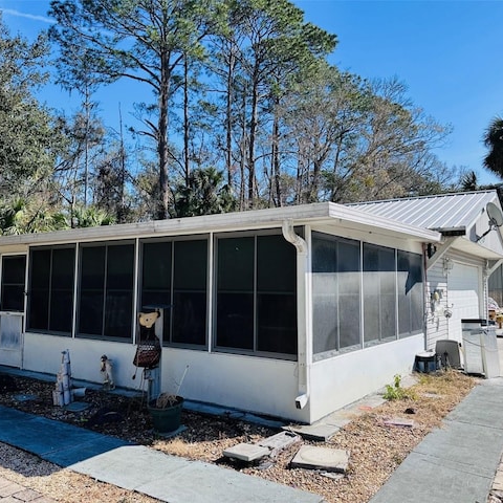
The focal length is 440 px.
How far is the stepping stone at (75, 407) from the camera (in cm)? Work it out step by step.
Edge pixels: (64, 406), (89, 406)
True size ≈ 32.2 cm
Size in the image = 89 − 64 = 25 px
Distance from the camera = focal length × true size / size in the image = 440 × 32.2 / 25 = 566.7 cm
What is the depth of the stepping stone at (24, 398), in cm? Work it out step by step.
Edge pixels: (13, 397), (35, 397)
True size ≈ 31.3 cm
Size in the image = 35 − 13 = 22 px
Distance from the camera = focal length × true size / size in the image = 440 × 31.3 / 22 = 626.0 cm
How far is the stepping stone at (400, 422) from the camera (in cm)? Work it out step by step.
Edge pixels: (382, 420), (414, 424)
True size ≈ 37.2 cm
Size in the image = √((414 − 382)² + (424 − 420)²) = 32 px
Distance from the camera = focal length × true size / size in the image = 440 × 37.2 / 32 = 511.5 cm
